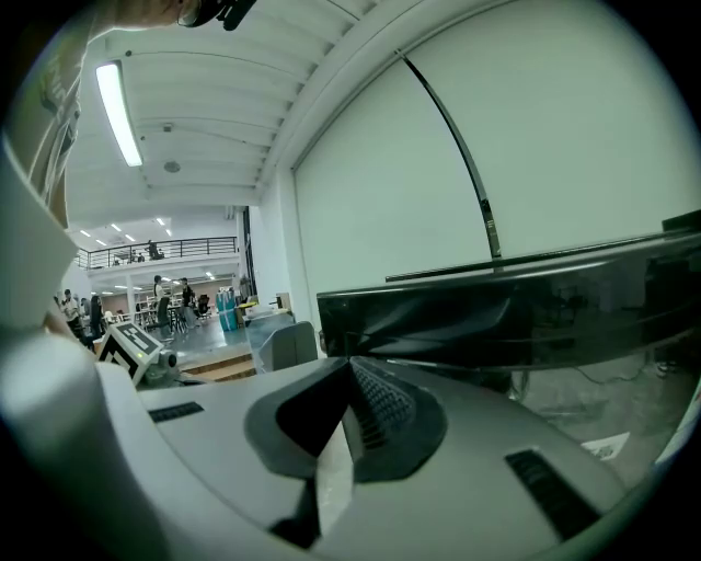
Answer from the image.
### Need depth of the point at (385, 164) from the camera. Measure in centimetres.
The camera is 91.9 centimetres from the point at (385, 164).

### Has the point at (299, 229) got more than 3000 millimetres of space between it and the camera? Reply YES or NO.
NO

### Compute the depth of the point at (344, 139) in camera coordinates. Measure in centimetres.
Somewhere near 115.1 centimetres.

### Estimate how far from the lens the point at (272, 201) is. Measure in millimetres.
The point at (272, 201) sits about 2021 millimetres away.

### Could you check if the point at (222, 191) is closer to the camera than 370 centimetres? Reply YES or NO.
YES

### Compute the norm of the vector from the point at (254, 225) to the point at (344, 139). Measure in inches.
The distance is about 106.0 inches.

